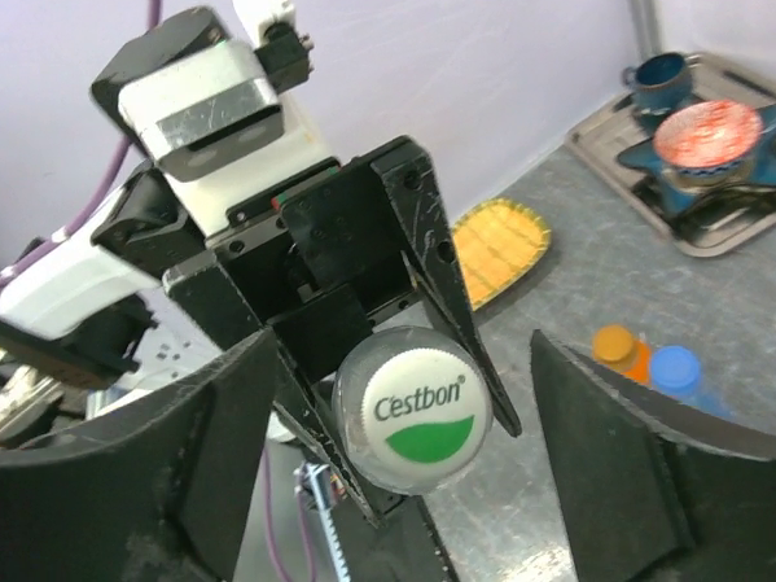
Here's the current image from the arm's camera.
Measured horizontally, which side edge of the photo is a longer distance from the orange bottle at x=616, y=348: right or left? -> left
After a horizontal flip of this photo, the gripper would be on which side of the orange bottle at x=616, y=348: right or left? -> right
